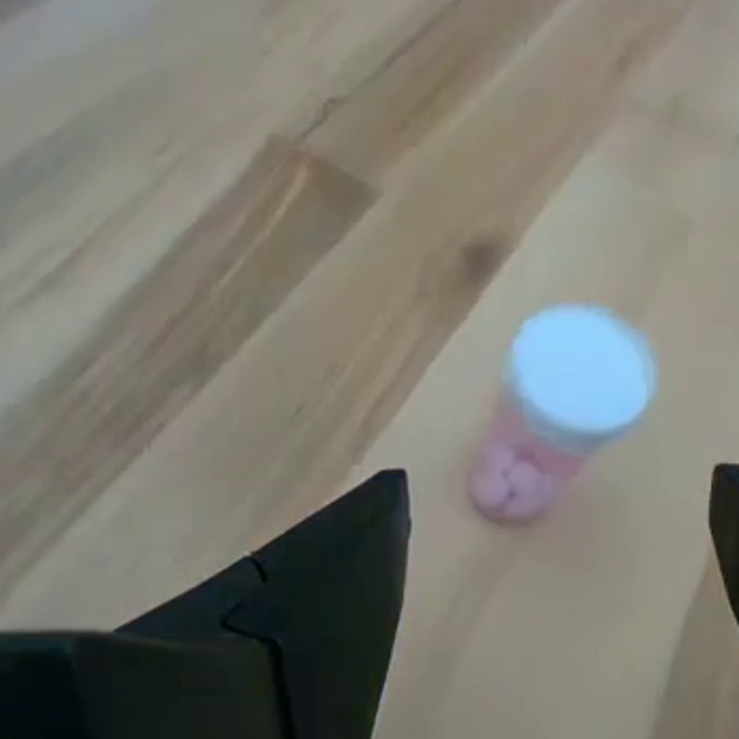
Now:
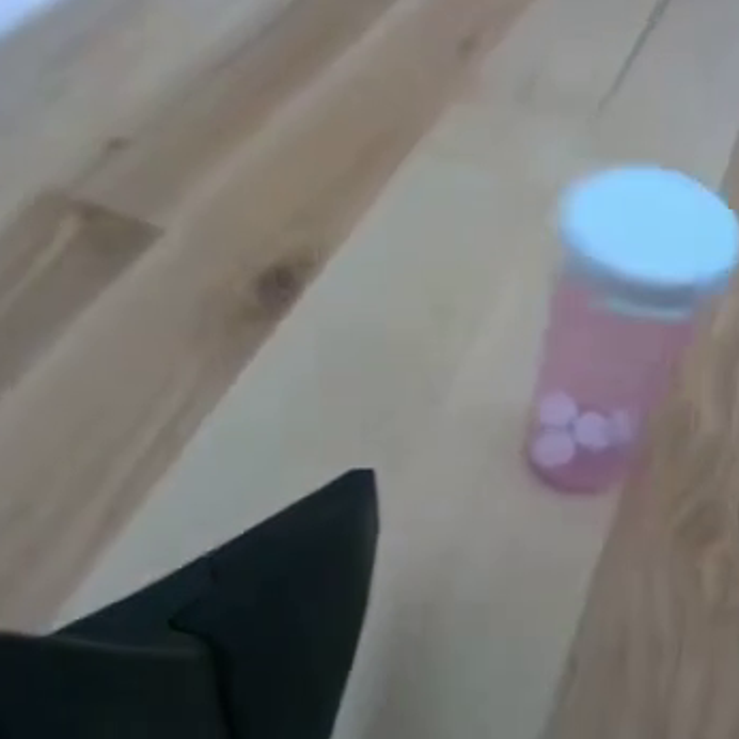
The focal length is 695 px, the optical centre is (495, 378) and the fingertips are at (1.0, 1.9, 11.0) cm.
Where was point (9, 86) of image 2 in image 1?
[230, 24]
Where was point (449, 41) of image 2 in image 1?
[609, 52]
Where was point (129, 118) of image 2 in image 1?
[336, 80]
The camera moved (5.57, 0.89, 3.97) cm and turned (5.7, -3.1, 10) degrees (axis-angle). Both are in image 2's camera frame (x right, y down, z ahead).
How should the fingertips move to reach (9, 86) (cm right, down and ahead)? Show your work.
Match in image 1: (230, 24)
Lens distortion: small
With the camera's turn undone = (230, 24) rotated by (-5.7, 3.1, -10) degrees = (234, 157)
Disparity in x = 234 − 9 = 225 px
Pixels from centre = 234 − 495 = -261 px
Depth = (focal length × move right − pixels from centre × move ahead) ÷ disparity = (695 × 5.57 − (-261) × 3.97) ÷ 225 = (3871.15 − (-1036.17)) ÷ 225 = 4907.32 ÷ 225 = 21.8 cm
Right of the camera ≈ -15.5 cm
Down from the camera ≈ -9.3 cm
From the fingertips = (right, down, depth) − fingertips = (-15.5, -9.3, 21.8) − (1.0, 1.9, 11.0) = (-16.5, -11.2, 10.8) cm
Between the fingers? no
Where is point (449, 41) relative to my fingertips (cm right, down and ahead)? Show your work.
Match in image 1: (609, 52)
Lens distortion: small
With the camera's turn undone = (609, 52) rotated by (-5.7, 3.1, -10) degrees = (591, 113)
Disparity in x = 591 − 449 = 142 px
Pixels from centre = 591 − 495 = 96 px
Depth = (focal length × move right − pixels from centre × move ahead) ÷ disparity = (695 × 5.57 − 96 × 3.97) ÷ 142 = (3871.15 − 381.12) ÷ 142 = 3490.03 ÷ 142 = 24.6 cm
Right of the camera = (x − centre x) × depth ÷ focal length = (449 − 495) × 24.6 ÷ 695 = -1.6 cm
Down from the camera = (y − centre y) × depth ÷ focal length = (41 − 378) × 24.6 ÷ 695 = -11.9 cm
From the fingertips = (right, down, depth) − fingertips = (-1.6, -11.9, 24.6) − (1.0, 1.9, 11.0) = (-2.6, -13.8, 13.6) cm
Between the fingers? no
